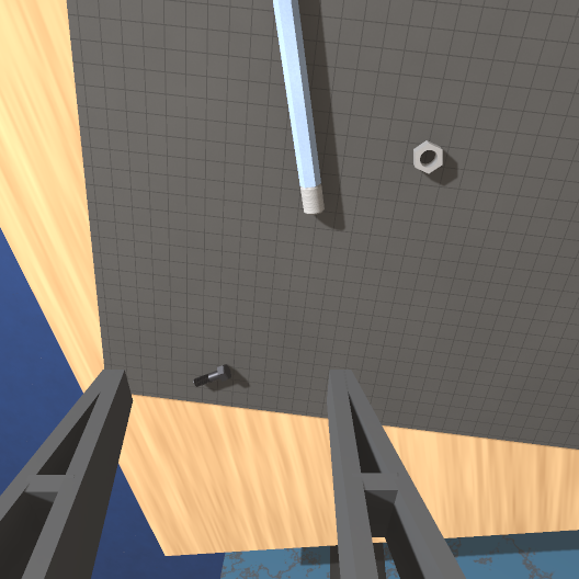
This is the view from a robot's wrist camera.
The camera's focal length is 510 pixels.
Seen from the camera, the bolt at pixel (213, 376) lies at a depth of 0.321 m.
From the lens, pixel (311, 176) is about 0.253 m away.
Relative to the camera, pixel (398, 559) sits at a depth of 0.083 m.
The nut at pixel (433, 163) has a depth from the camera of 0.251 m.
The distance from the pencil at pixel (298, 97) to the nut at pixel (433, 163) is 0.073 m.
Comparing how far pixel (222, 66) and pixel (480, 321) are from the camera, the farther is pixel (480, 321).
